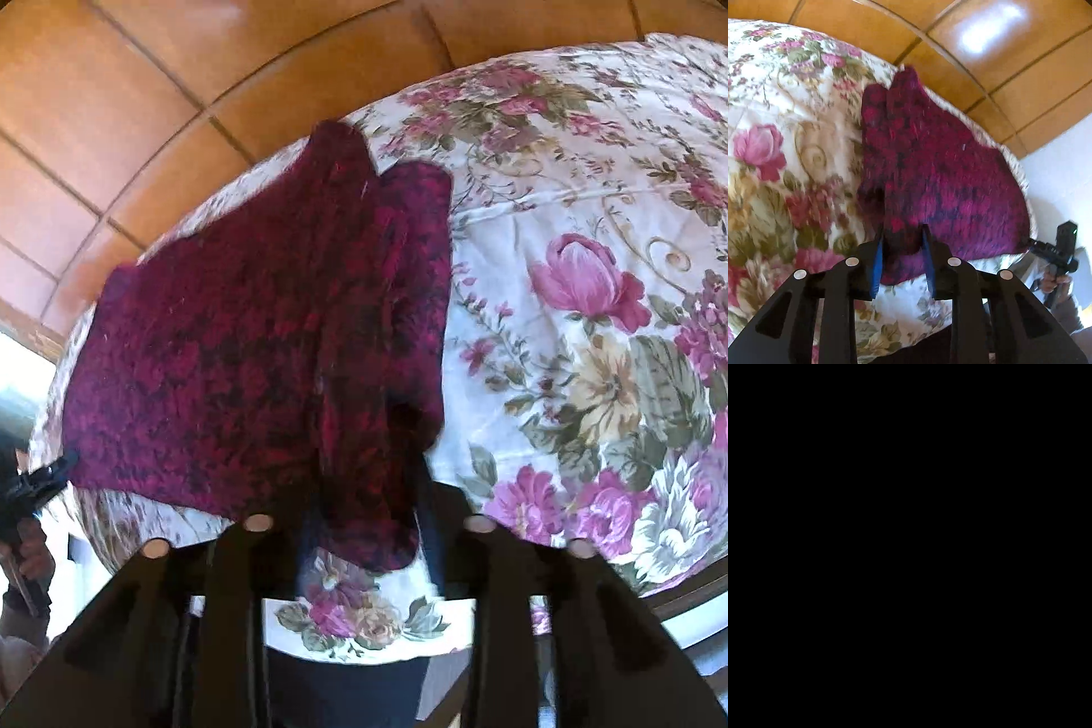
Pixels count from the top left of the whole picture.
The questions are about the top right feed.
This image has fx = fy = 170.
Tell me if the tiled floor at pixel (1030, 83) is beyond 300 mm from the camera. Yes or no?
yes

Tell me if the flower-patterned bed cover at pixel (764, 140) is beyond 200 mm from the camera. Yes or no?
no

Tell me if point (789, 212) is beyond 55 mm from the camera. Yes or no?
yes

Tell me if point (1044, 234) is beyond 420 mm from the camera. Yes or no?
yes

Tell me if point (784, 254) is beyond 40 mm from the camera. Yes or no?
yes

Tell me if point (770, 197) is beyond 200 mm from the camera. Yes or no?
no

